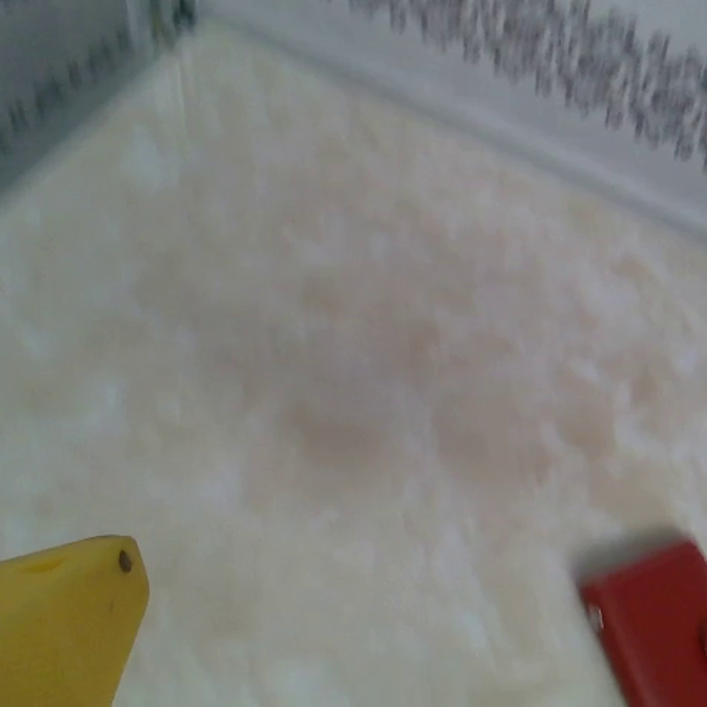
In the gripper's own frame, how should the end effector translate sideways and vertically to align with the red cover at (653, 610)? It's 10.6 cm to the right and 16.0 cm down in the gripper's frame.
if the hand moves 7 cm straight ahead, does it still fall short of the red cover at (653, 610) Yes
